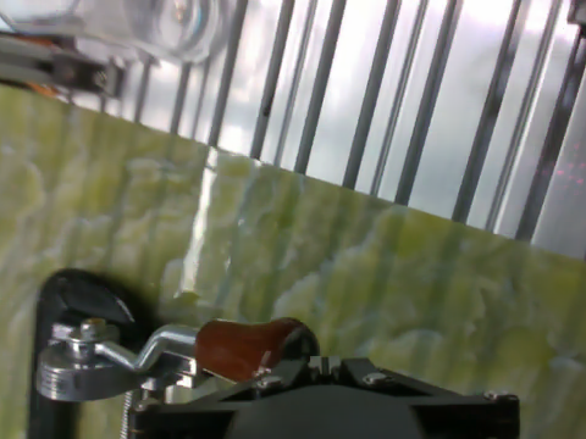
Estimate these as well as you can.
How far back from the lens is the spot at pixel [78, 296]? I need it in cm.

Maybe 48.4 centimeters.

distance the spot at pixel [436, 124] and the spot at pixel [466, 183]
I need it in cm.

approx 4.3 centimeters

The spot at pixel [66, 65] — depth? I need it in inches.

Estimated at 18.3 inches.

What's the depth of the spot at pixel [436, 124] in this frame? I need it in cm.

About 35.0 centimeters from the camera.

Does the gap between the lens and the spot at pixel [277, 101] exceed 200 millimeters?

Yes

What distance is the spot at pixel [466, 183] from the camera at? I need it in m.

I'd say 0.342 meters.

